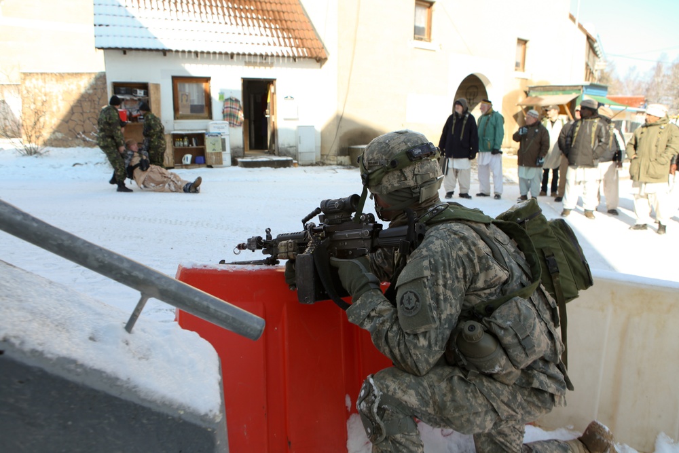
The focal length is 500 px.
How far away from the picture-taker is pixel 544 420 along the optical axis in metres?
2.86

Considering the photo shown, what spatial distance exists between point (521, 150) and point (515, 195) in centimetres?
128

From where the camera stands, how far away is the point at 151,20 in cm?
1231

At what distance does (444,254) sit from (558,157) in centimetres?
860

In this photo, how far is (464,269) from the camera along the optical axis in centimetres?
202

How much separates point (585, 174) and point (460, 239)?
6.68 meters

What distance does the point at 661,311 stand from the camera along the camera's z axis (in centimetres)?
262

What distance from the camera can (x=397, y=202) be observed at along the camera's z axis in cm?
237

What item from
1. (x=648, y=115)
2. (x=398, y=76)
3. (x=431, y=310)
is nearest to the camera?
(x=431, y=310)

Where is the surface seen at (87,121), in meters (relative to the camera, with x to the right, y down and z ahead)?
(-7.69, -3.22, 15.21)

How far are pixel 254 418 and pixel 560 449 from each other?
1.50m

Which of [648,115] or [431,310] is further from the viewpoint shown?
[648,115]

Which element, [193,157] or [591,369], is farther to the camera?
[193,157]

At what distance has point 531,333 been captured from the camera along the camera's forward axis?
199cm

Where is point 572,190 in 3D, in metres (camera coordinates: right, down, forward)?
(3.73, -0.58, 7.95)

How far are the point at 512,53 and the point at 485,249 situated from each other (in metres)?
18.3

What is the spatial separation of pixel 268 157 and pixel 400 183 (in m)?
11.3

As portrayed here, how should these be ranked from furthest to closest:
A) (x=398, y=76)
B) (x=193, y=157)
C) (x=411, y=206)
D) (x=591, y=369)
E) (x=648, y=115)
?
(x=398, y=76) → (x=193, y=157) → (x=648, y=115) → (x=591, y=369) → (x=411, y=206)

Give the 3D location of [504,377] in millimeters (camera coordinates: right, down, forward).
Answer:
(669, 615, 2021)

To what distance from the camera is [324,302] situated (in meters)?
2.49

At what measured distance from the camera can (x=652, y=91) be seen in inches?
2403

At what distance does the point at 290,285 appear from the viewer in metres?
2.36

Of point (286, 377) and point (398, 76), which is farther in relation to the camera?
point (398, 76)
